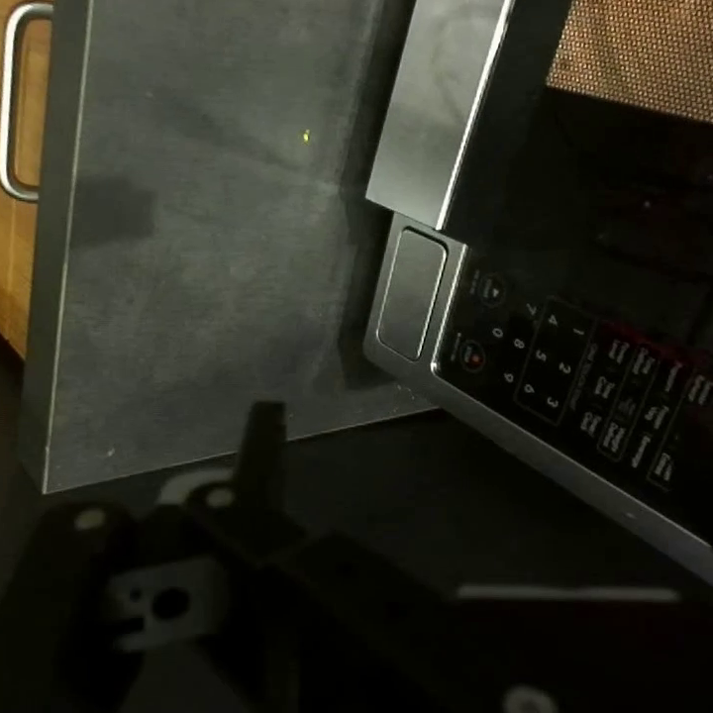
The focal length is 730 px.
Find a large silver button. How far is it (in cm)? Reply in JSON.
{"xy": [414, 295], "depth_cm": 39.2}
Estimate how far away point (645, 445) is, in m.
0.313
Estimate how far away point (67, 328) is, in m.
0.340
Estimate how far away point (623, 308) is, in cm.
31.0
